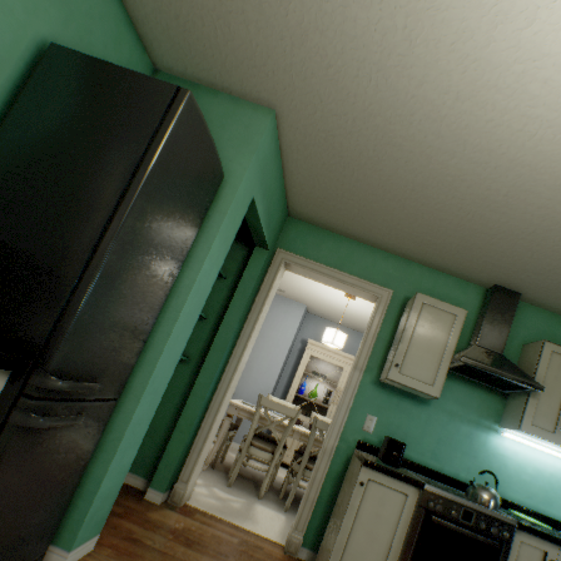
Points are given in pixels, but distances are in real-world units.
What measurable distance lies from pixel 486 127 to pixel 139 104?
1456mm

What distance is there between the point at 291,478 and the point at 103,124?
3.62m

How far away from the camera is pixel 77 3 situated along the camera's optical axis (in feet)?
6.17

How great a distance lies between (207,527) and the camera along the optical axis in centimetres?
273

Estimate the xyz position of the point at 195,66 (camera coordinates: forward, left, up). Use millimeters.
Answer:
(2309, 437, 1117)

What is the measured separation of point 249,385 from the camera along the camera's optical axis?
20.5ft

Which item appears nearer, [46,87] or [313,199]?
[46,87]

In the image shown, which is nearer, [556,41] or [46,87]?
[556,41]

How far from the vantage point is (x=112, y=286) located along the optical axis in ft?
5.05

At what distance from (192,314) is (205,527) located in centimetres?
166

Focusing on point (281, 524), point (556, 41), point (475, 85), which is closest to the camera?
point (556, 41)

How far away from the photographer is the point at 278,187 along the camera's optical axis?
2.97 meters

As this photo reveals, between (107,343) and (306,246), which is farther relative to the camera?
(306,246)

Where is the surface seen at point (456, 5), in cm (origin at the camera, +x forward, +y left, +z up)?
(142, -60, 92)

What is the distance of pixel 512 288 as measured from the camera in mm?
3067

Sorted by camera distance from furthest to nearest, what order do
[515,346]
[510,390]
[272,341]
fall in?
[272,341] → [515,346] → [510,390]

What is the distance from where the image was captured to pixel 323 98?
2.10 metres

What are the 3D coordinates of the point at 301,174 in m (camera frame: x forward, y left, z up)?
(2.86, -0.15, 0.71)

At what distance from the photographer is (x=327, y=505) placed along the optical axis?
2.86 metres

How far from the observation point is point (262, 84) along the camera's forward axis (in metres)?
2.20

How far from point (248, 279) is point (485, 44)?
223 centimetres

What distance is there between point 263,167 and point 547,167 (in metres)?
1.50

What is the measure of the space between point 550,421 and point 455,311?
1.02 metres
